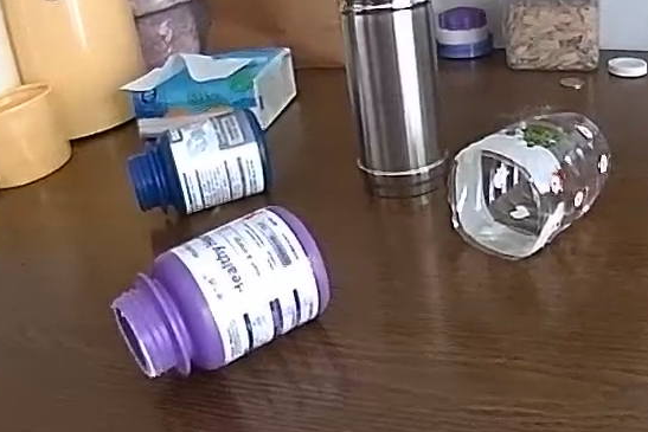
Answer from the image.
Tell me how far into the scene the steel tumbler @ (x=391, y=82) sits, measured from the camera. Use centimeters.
About 46.6 centimeters from the camera.
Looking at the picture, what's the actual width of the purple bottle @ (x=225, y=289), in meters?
0.062 meters wide.
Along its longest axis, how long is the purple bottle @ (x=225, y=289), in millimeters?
My estimate is 105 millimeters.
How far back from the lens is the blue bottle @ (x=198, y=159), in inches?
18.9 inches.
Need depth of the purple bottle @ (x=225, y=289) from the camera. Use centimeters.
33.3 centimeters or so.
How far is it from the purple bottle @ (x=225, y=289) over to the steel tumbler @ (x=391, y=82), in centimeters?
They're about 20.2 centimeters apart.
